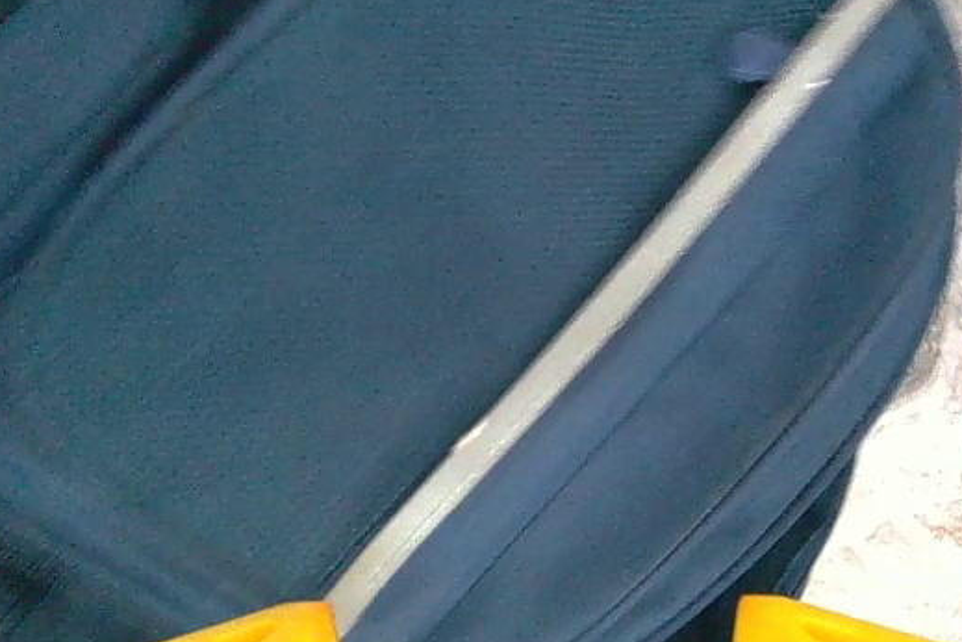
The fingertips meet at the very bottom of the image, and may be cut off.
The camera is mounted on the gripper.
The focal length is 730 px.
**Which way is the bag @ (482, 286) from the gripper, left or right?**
left

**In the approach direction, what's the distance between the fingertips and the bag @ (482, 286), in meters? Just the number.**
0.103

